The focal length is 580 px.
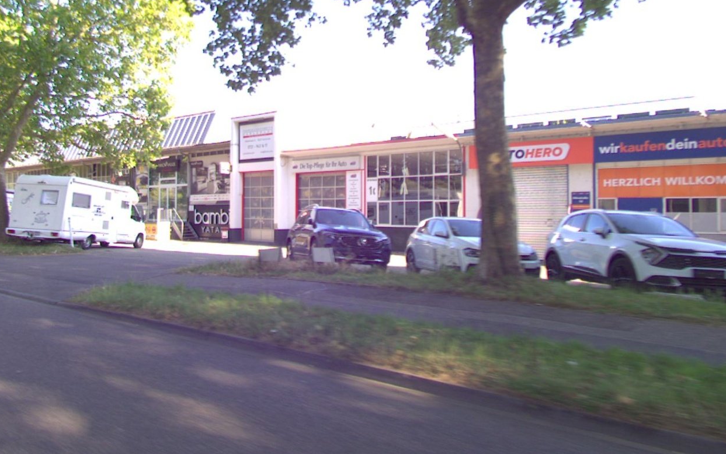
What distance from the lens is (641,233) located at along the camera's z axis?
406 inches

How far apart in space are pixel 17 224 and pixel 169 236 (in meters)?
16.3

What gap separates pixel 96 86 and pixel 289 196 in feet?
39.1

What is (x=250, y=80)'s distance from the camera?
509 inches

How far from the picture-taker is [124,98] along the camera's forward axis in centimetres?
2322

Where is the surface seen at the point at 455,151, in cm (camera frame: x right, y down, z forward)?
(436, -355, 2826)

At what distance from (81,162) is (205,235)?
1562 cm

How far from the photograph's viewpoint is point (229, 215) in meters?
35.3

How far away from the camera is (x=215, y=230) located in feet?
119

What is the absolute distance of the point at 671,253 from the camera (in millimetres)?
9765

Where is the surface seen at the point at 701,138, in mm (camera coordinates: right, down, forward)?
(11514, -2971, 20887)

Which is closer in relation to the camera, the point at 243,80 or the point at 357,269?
the point at 357,269

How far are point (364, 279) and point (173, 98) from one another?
18.7 meters

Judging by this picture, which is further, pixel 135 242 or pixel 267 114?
pixel 267 114

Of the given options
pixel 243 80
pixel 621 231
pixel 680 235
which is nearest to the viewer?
pixel 680 235

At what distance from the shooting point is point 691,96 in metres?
83.4

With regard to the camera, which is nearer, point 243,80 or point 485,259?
point 485,259

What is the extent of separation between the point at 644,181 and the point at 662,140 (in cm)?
153

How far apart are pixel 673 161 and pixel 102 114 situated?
2241 cm

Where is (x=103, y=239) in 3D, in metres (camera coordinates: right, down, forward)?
(-10.87, 0.55, 23.54)

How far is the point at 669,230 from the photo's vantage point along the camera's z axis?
10.3 meters

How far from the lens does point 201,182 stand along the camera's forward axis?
122 feet

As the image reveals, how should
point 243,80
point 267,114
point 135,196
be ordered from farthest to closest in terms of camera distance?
point 267,114, point 135,196, point 243,80
